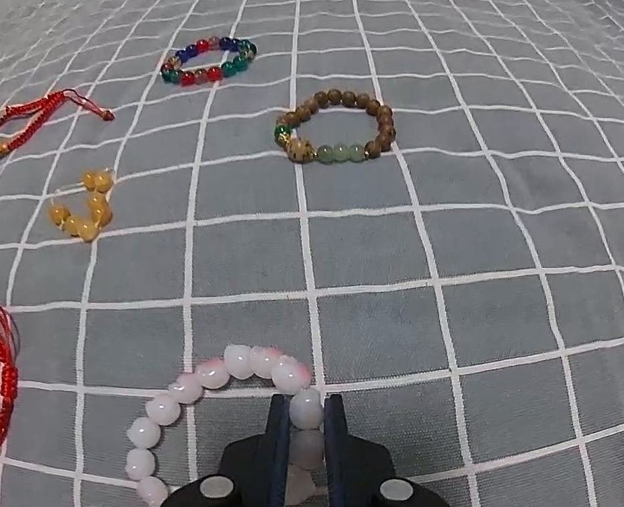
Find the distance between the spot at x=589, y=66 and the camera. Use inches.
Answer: 10.8 in
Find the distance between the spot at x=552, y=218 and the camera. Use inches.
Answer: 7.0 in
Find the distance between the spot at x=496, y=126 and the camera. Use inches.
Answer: 8.4 in
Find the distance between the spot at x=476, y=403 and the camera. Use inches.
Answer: 5.3 in
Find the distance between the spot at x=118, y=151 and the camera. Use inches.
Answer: 8.5 in
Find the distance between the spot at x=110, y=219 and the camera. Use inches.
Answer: 7.3 in
